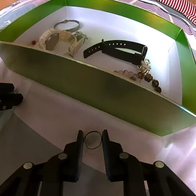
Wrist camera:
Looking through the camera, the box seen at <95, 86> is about 0.103 m away.
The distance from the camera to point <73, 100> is 0.145 m.
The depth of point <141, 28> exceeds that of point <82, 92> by 0.084 m.
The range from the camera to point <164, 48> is 0.219 m.
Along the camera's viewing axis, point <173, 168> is 0.113 m out.
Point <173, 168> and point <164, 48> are 0.238 m apart.
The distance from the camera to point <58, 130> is 0.128 m.
